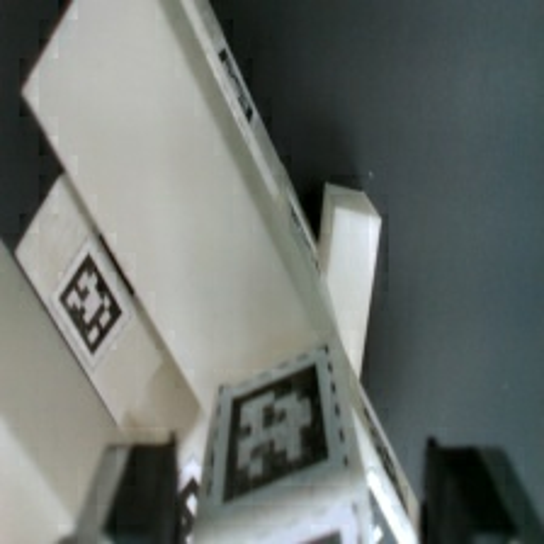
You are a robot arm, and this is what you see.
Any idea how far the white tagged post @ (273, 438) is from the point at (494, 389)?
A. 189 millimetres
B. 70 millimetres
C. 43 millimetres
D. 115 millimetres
A

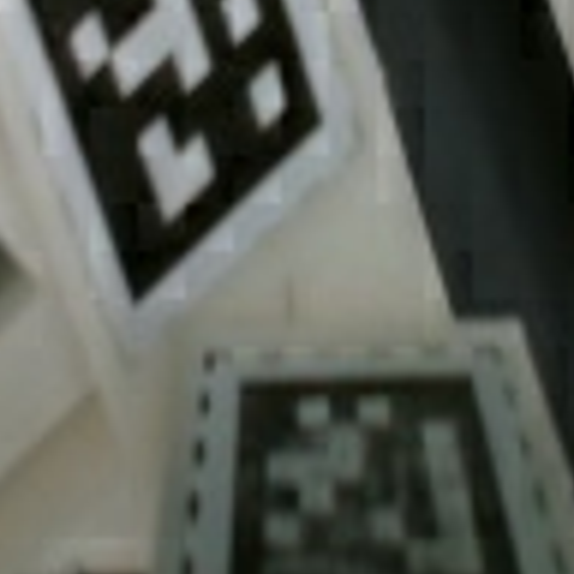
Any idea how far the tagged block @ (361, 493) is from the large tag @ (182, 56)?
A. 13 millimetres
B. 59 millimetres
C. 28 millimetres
C

